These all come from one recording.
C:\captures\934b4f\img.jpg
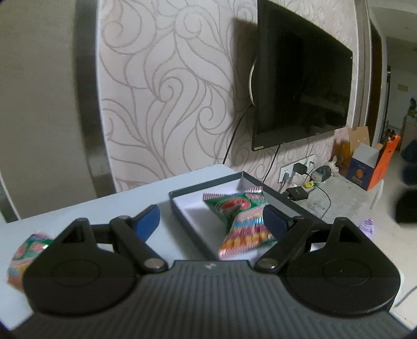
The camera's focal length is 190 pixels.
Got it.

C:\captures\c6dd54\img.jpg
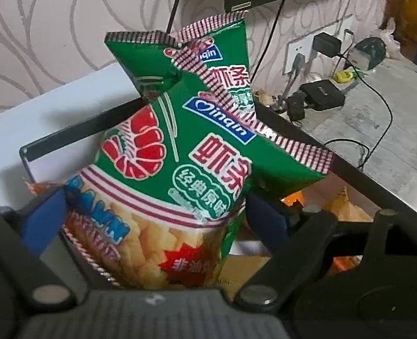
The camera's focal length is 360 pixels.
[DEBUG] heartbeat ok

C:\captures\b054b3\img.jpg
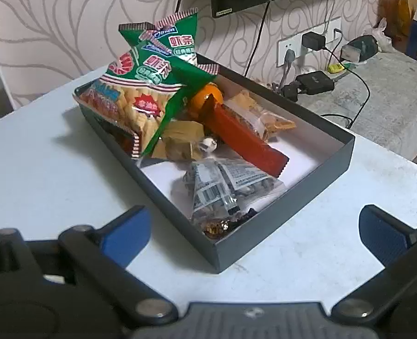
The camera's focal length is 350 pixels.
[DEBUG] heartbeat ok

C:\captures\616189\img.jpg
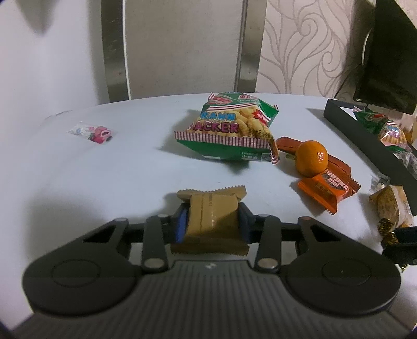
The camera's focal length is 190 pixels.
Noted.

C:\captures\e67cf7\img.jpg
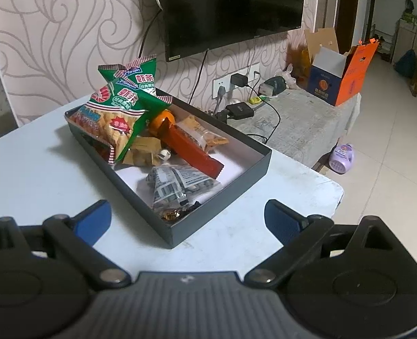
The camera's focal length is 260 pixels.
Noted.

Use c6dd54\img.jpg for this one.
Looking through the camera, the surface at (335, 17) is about 88.0 cm away.
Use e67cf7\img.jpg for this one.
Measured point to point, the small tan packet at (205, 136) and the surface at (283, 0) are 98.2 cm apart.
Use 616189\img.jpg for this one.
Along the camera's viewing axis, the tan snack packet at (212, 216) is 12.8 cm out.
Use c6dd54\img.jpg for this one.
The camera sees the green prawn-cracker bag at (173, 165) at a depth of 14.1 cm.
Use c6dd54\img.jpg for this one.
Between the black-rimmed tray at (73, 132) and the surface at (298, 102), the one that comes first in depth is the black-rimmed tray at (73, 132).
